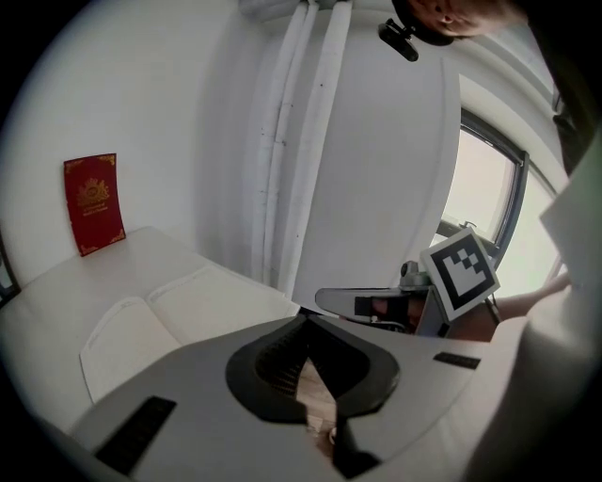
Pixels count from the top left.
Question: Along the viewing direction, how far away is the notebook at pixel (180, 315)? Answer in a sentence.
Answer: The notebook at pixel (180, 315) has a depth from the camera of 0.152 metres.

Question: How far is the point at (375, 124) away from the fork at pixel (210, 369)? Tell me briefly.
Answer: I can't see the fork here.

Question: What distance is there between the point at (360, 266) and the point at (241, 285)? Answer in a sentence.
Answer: Taking depth into account, the point at (360, 266) and the point at (241, 285) are 0.677 metres apart.

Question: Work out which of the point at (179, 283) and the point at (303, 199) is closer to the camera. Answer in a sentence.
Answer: Of the point at (179, 283) and the point at (303, 199), the lower depth value goes to the point at (179, 283).

